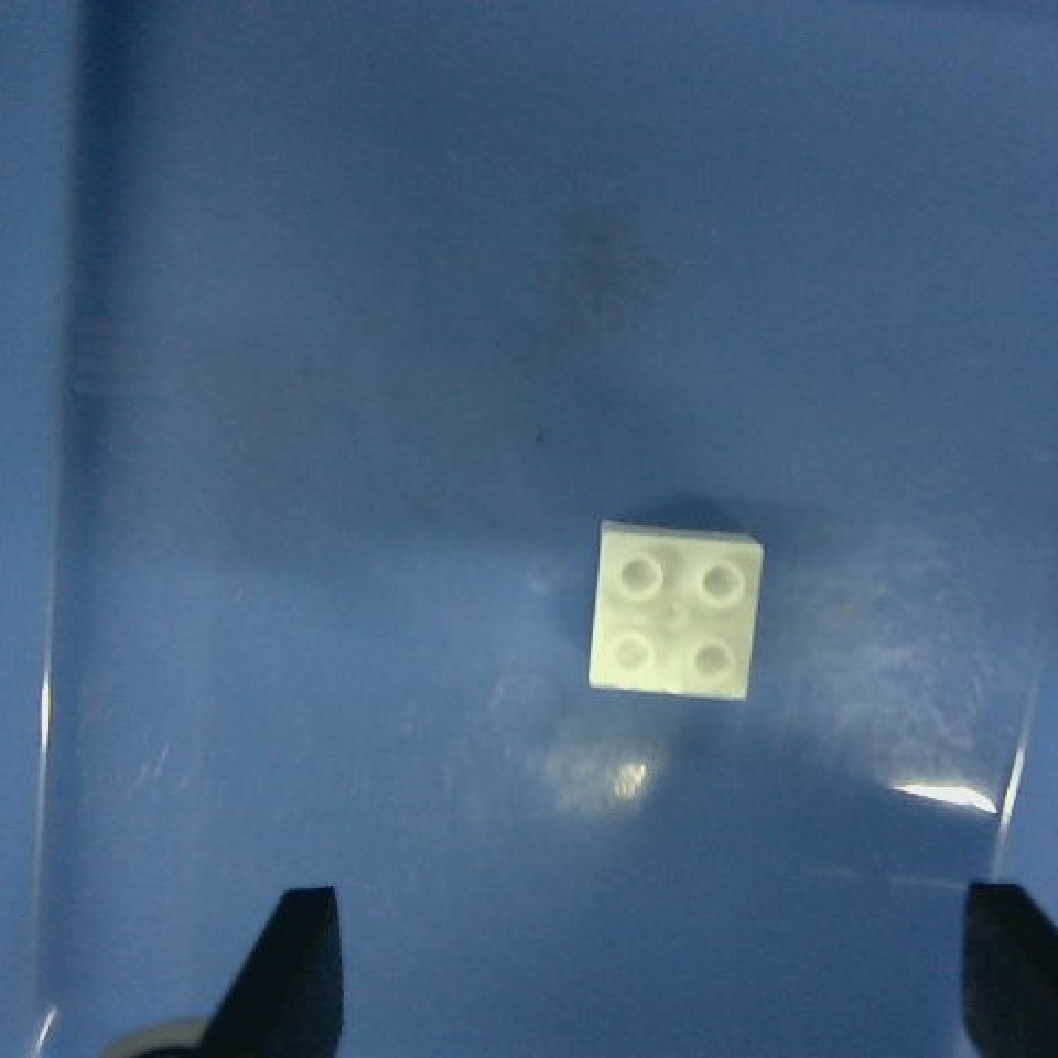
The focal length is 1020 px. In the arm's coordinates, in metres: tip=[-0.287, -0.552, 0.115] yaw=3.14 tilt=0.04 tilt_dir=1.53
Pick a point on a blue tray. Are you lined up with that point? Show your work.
Blue tray: at (289, 320)
Spot straight below the gripper: (633, 746)
Error right in the picture: about -0.071 m
Error up in the picture: about 0.095 m
Picture right, in the arm's axes = (cos(yaw), sin(yaw)) = (cos(3.14), sin(3.14)) = (-1.000, 0.002)
Picture up, in the arm's axes = (-sin(yaw), cos(yaw)) = (-0.002, -1.000)
Move = error right * picture right + error up * picture up = -0.071 * (-1.000, 0.002) + 0.095 * (-0.002, -1.000) = (0.071, -0.095) m
Goal = tip + move = (-0.287, -0.552) + (0.071, -0.095) = (-0.216, -0.647) m
Distance to move = sqrt(0.071^2 + (-0.095)^2) = 0.119 m
Lined up (within 0.02 m)? 0.119 >= 0.02, so no
